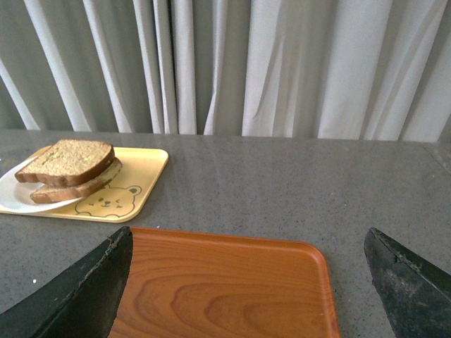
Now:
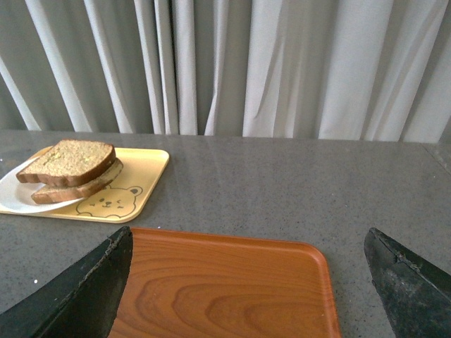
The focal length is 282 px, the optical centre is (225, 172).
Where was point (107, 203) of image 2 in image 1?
[106, 203]
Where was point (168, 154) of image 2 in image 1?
[167, 153]
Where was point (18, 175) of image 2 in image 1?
[17, 175]
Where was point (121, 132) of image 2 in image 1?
[120, 131]
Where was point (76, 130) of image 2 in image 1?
[75, 130]
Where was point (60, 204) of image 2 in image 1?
[59, 204]
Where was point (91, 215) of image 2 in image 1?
[90, 214]
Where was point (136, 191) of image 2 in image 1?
[135, 190]
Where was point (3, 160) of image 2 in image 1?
[2, 159]
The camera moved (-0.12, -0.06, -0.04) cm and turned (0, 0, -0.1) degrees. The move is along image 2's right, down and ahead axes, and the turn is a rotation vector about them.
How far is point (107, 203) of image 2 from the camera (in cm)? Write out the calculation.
Same point in image 1: (106, 203)
Lens distortion: small
With the camera's turn undone = (106, 203) rotated by (0, 0, 0.1) degrees = (106, 203)
Disparity in x = 106 - 107 = -1 px, too small to triangulate
Depth by eye: about 49.5 cm
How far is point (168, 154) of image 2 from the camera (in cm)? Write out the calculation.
Same point in image 1: (167, 153)
Lens distortion: small
With the camera's turn undone = (167, 153) rotated by (0, 0, 0.1) degrees = (167, 153)
Disparity in x = 167 - 168 = -1 px, too small to triangulate
Depth by eye: about 60.5 cm
